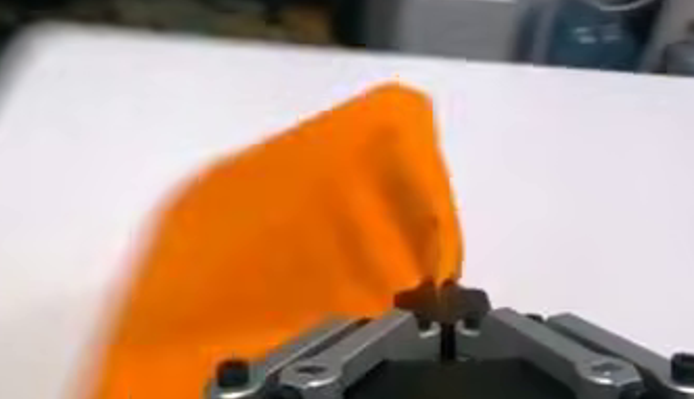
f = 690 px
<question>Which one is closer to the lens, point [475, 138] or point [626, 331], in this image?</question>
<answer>point [626, 331]</answer>
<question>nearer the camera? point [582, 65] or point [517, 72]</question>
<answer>point [517, 72]</answer>
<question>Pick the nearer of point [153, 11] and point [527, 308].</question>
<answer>point [527, 308]</answer>
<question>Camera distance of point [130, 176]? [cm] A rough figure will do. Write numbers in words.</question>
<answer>forty-nine centimetres</answer>
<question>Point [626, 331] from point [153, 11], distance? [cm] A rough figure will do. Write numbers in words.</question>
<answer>one hundred seventy-three centimetres</answer>
